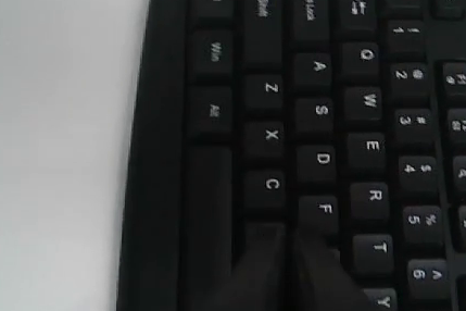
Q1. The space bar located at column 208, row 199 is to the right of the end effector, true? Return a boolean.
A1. False

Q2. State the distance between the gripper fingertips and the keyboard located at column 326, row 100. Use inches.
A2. 3.9 inches

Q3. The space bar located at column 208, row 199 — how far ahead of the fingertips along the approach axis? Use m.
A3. 0.072 meters

